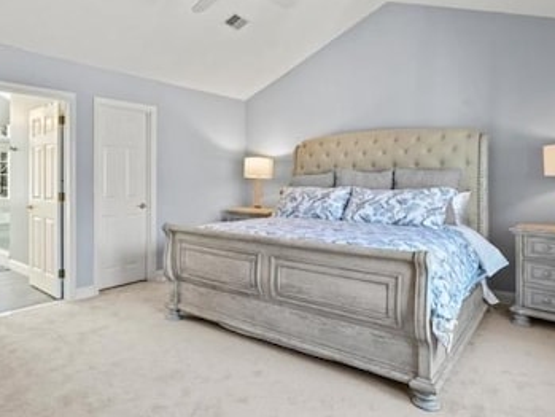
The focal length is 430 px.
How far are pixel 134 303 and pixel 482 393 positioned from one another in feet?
9.56

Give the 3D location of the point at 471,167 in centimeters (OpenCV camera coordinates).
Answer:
(185, -42, 462)

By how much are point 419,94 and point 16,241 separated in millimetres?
5244

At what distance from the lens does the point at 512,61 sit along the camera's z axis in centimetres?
451

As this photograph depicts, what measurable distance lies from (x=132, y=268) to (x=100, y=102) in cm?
193

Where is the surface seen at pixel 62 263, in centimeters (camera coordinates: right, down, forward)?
(-221, 56, 415)

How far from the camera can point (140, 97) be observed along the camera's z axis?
15.5ft

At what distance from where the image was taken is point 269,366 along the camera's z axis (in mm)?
2973

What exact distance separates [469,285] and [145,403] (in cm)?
237

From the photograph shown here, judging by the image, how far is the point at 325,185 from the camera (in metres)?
5.11

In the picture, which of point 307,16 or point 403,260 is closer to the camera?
point 403,260

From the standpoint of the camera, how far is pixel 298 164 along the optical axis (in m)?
5.64

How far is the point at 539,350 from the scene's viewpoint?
355 centimetres

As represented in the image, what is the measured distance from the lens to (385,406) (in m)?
2.59

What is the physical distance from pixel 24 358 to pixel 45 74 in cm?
257

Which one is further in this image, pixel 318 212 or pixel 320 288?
pixel 318 212

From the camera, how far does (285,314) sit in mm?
3166

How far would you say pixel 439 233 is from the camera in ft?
12.1

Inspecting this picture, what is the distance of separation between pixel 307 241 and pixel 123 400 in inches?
59.4

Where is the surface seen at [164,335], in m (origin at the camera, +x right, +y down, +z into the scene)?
(-0.92, 1.00, 3.40)

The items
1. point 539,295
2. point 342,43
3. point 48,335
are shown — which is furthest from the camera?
point 342,43

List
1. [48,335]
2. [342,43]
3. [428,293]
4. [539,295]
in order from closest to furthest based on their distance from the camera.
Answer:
[428,293], [48,335], [539,295], [342,43]

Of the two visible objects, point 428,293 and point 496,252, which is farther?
point 496,252
